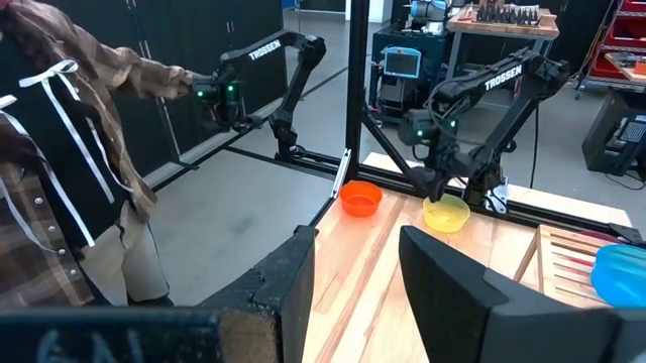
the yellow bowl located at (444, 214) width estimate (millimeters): 121
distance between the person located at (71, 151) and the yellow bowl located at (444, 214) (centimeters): 78.2
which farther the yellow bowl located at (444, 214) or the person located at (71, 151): yellow bowl
